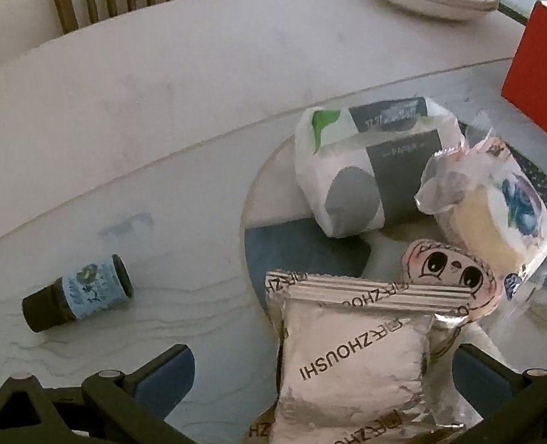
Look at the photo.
Out of the wrapped blueberry cake at <496, 215> and the silver foil packet at <356, 367>, which one is the farther away? Answer in a sentence.
Answer:
Out of the wrapped blueberry cake at <496, 215> and the silver foil packet at <356, 367>, the one further from the camera is the wrapped blueberry cake.
If I'm looking through this camera, how far away is the cartoon-face packet at <452, 269>? Answer in a sentence.
Answer:
The scene depth at the cartoon-face packet at <452, 269> is 17.5 cm.
At what distance from the camera does the small dark bottle at <77, 294> appear? Answer in a sentence.
Answer:
The camera is separated from the small dark bottle at <77, 294> by 18.3 cm.
How far is the spot at pixel <343, 289> from me, looking through this camera? Answer in a sentence.
Answer:
The distance between the camera and the spot at pixel <343, 289> comes out to 18.3 cm.
Seen from the camera, which is farther off, the spot at pixel <128, 45> or the spot at pixel <234, 99>? Answer in a sentence.
Answer:
Between the spot at pixel <234, 99> and the spot at pixel <128, 45>, the one that lies farther from the camera is the spot at pixel <128, 45>.
Work out how far the spot at pixel <263, 129> is from the camera's viewpoint. Answer in a sentence.
Answer:
Relative to the camera, the spot at pixel <263, 129> sits at a depth of 29.1 cm.
Is the spot at pixel <103, 86> farther from the camera than the spot at pixel <279, 434>, or is it the other way around? Answer in a sentence.
Answer:
Given the spot at pixel <103, 86> and the spot at pixel <279, 434>, the farther one from the lens is the spot at pixel <103, 86>.
